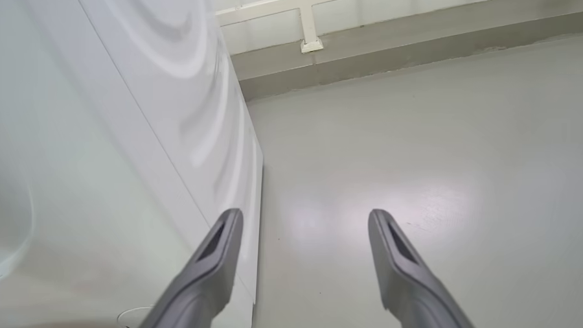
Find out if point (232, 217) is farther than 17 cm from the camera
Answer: no
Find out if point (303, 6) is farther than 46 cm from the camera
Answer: yes
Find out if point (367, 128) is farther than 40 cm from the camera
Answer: yes
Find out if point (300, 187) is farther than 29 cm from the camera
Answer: yes
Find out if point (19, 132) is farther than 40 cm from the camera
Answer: no
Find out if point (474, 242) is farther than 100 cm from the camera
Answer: no
